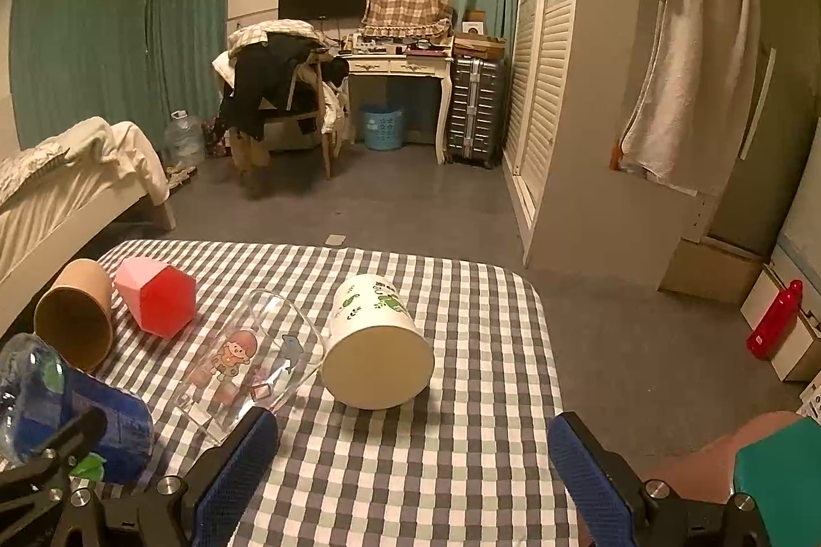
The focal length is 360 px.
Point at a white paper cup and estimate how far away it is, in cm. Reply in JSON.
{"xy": [377, 364], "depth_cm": 21.6}
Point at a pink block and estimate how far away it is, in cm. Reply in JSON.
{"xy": [159, 293], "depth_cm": 24.7}
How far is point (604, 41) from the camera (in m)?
0.707
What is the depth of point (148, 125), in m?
2.328
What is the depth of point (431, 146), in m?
2.406
